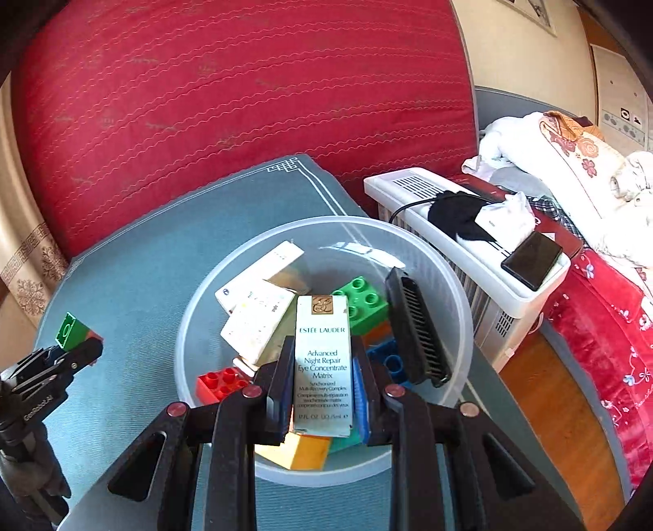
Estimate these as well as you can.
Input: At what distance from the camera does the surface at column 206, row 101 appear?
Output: About 47.5 cm
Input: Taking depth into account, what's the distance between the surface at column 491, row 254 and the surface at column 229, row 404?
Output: About 43.0 cm
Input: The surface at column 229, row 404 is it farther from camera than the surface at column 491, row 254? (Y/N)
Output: N
